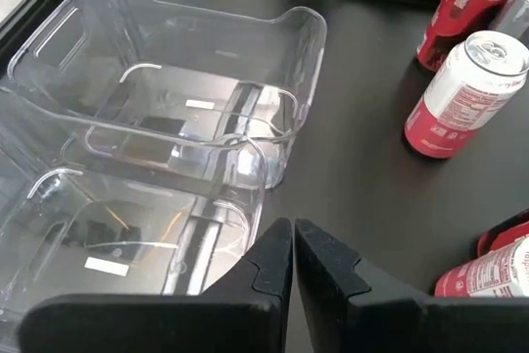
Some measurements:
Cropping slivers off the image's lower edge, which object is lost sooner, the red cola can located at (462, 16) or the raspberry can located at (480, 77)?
the raspberry can
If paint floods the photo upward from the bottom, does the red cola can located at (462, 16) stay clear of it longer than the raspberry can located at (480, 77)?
yes
